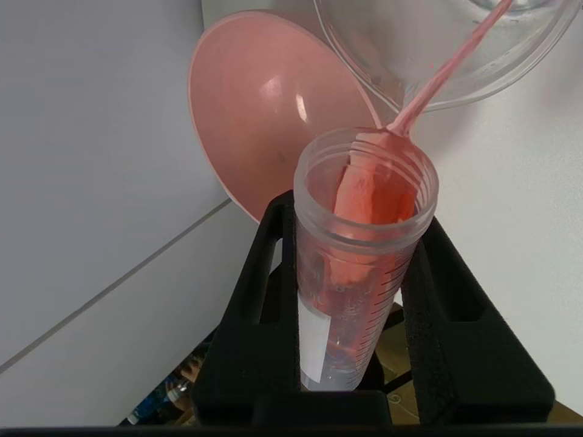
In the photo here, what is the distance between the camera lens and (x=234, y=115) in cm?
28.1

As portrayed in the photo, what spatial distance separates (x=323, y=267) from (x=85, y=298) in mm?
332

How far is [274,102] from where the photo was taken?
0.899 feet

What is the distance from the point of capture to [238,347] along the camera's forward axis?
7.4cm

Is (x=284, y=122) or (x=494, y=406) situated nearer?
(x=494, y=406)

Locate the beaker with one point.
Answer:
(506, 66)

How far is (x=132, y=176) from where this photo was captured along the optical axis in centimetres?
33.5

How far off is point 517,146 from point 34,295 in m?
0.360

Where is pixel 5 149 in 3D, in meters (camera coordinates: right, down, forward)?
(-0.174, -0.042, 0.246)

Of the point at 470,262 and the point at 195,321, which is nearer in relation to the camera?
the point at 470,262

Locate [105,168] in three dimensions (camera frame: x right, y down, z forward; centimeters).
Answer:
(-14.3, -3.9, 31.0)

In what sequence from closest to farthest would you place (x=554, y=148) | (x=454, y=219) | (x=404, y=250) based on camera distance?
(x=404, y=250) < (x=554, y=148) < (x=454, y=219)

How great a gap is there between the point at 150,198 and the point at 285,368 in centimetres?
32.5

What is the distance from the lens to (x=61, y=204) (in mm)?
294

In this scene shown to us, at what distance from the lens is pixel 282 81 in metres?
0.256

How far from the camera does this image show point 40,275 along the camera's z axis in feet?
1.018

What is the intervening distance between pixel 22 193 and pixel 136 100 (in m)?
0.101

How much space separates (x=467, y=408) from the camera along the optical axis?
0.062 metres

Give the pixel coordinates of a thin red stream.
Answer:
(445, 66)
